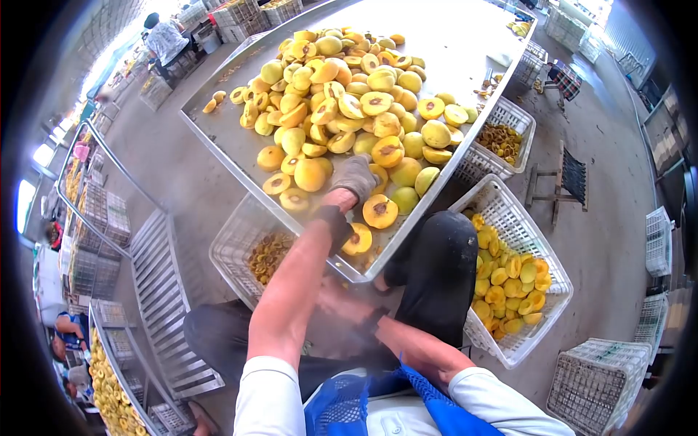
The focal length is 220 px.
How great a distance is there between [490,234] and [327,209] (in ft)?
2.110

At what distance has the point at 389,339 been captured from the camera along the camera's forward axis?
1.244ft

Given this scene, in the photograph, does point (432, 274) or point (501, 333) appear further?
point (501, 333)

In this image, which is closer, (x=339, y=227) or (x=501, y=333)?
(x=339, y=227)

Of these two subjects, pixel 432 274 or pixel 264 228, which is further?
pixel 264 228

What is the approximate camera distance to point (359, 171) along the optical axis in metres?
0.393

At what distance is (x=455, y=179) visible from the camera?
2.955ft

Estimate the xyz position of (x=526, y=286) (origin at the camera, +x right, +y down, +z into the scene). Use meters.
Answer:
(0.556, 0.207, 0.568)

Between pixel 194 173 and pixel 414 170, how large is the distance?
133.6cm

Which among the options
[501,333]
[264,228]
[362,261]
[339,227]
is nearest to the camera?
[339,227]

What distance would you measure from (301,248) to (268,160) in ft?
1.105

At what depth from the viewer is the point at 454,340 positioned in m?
0.392

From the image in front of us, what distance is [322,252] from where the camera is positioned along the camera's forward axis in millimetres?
331

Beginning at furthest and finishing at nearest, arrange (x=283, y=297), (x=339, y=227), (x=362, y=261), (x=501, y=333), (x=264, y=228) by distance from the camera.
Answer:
(x=264, y=228), (x=501, y=333), (x=362, y=261), (x=339, y=227), (x=283, y=297)

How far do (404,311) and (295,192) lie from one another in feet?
1.152

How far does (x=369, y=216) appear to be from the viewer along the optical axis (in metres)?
0.448

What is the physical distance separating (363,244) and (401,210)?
10.7 cm

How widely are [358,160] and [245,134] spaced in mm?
444

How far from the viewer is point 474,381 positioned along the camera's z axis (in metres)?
0.236

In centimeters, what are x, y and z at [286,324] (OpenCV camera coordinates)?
(-9.2, 12.6, 25.0)

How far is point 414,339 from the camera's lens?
1.175 feet

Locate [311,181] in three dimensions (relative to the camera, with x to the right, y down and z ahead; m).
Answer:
(-0.105, -0.093, 0.477)

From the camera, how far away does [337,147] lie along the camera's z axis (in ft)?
1.623
